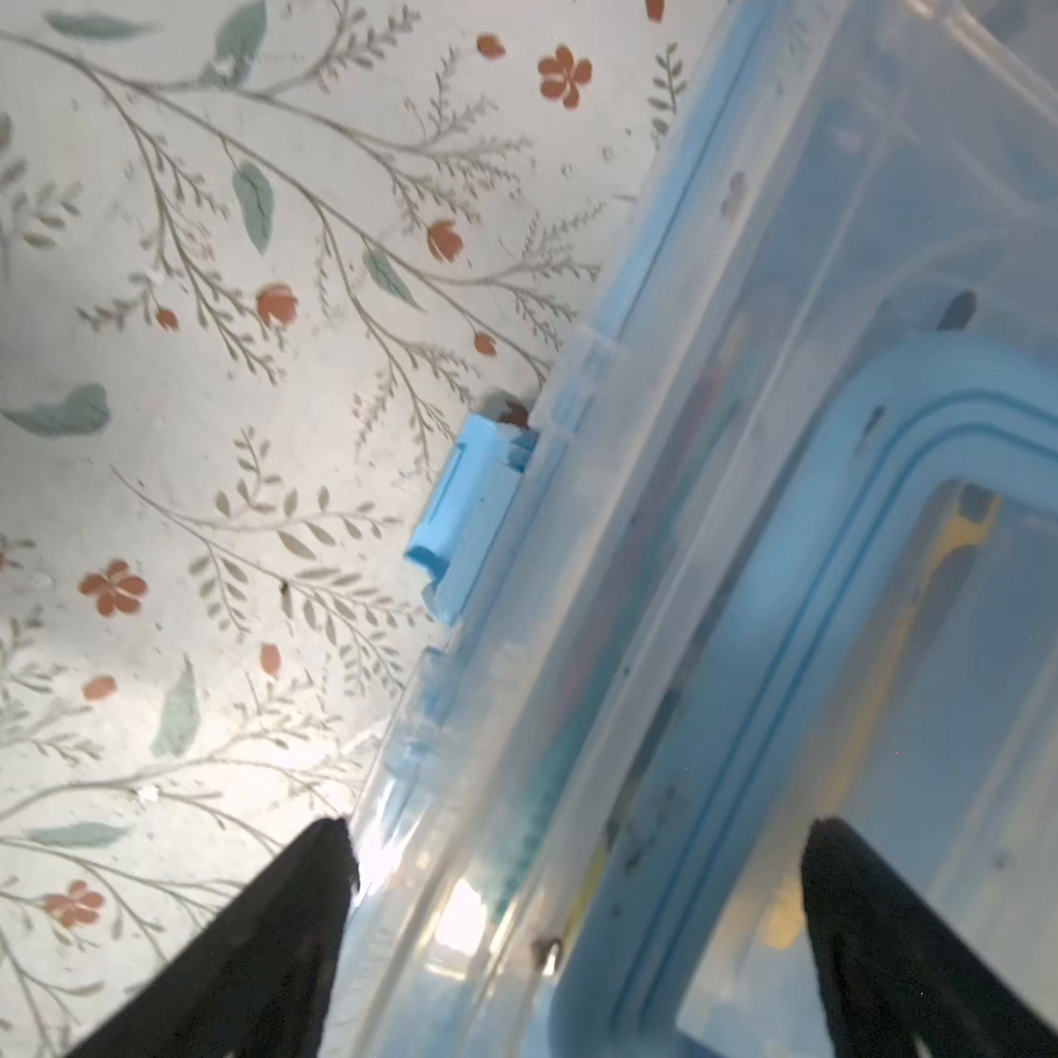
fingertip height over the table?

11.0 cm

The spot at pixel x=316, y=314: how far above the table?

0.0 cm

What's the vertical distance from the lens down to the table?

19.6 cm

